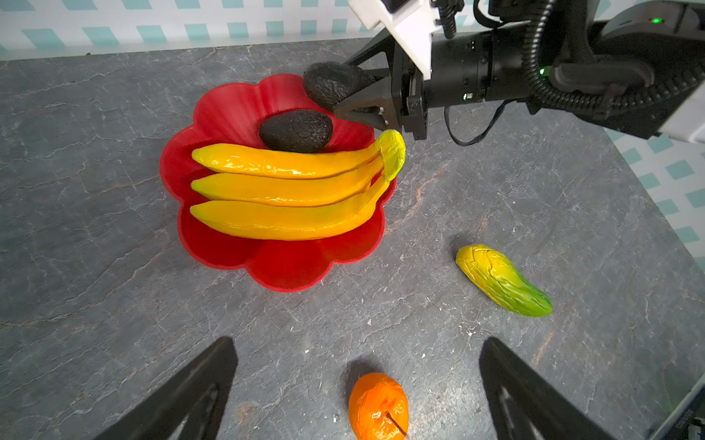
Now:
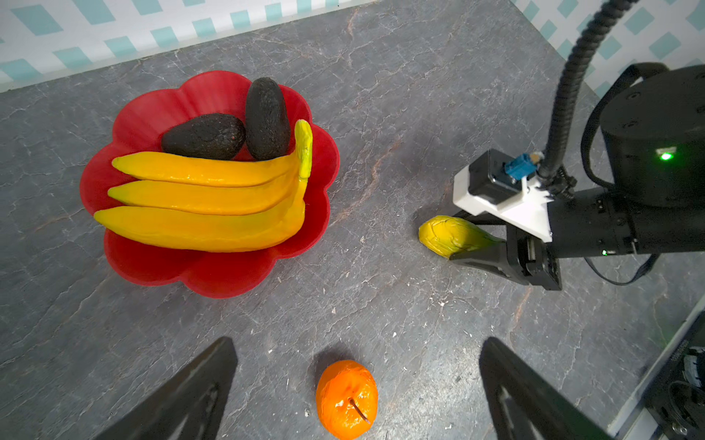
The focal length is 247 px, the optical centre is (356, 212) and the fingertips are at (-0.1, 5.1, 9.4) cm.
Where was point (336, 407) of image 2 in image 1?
[373, 418]
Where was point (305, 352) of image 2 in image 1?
[339, 358]
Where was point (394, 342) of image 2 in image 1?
[422, 363]
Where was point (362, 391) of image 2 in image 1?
[397, 406]
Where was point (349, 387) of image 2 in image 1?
[386, 401]
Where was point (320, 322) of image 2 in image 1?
[356, 331]
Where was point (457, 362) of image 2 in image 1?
[479, 393]
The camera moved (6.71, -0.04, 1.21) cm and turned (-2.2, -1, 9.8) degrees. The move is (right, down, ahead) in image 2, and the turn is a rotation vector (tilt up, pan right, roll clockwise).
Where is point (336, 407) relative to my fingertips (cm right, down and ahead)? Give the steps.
Match in image 1: (373, 418)
Lens distortion: small
Without the rotation = (373, 418) rotated by (2.2, 1, -9.8) degrees = (410, 397)
Disparity in x = 410 - 336 = 74 px
Pixels from centre = 410 - 356 = 54 px
Depth = (focal length * move right - pixels from centre * move ahead) / disparity = (247 * 6.71 - 54 * 1.21) / 74 = (1657.37 - 65.34) / 74 = 1592.03 / 74 = 21.5 cm
Right of the camera ≈ -1.7 cm
Down from the camera ≈ 16.0 cm
Offset = (right, down, depth) - fingertips = (-1.7, 16.0, 21.5) - (-0.1, 5.1, 9.4) = (-1.6, 10.9, 12.1) cm
Would closing now pinch that exact spot? no
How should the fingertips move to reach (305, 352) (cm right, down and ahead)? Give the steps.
Match in image 1: (339, 358)
Lens distortion: small
Without the rotation = (339, 358) rotated by (2.2, 1, -9.8) degrees = (367, 346)
Disparity in x = 367 - 305 = 62 px
Pixels from centre = 367 - 356 = 11 px
Depth = (focal length * move right - pixels from centre * move ahead) / disparity = (247 * 6.71 - 11 * 1.21) / 62 = (1657.37 - 13.31) / 62 = 1644.06 / 62 = 26.5 cm
Right of the camera ≈ -5.4 cm
Down from the camera ≈ 14.0 cm
Offset = (right, down, depth) - fingertips = (-5.4, 14.0, 26.5) - (-0.1, 5.1, 9.4) = (-5.3, 8.9, 17.1) cm
Would closing now pinch that exact spot? no
